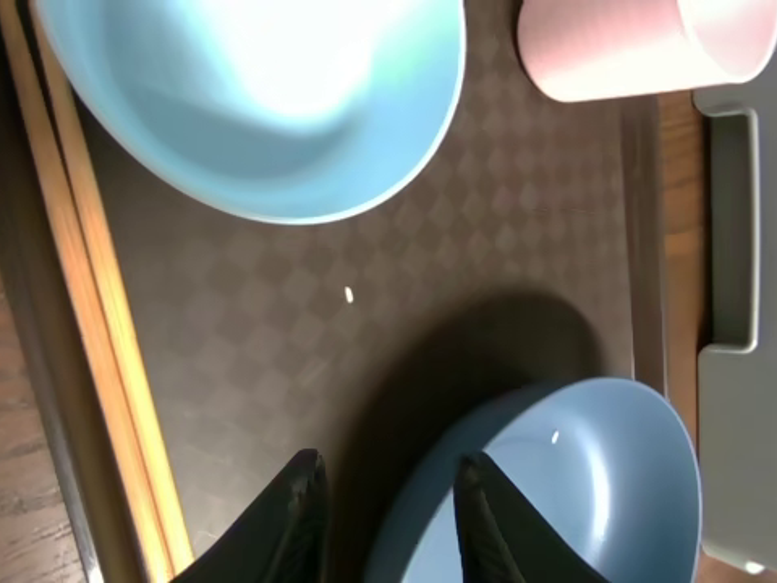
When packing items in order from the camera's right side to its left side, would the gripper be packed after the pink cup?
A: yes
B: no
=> A
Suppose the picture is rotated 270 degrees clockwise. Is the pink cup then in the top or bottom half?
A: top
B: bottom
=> A
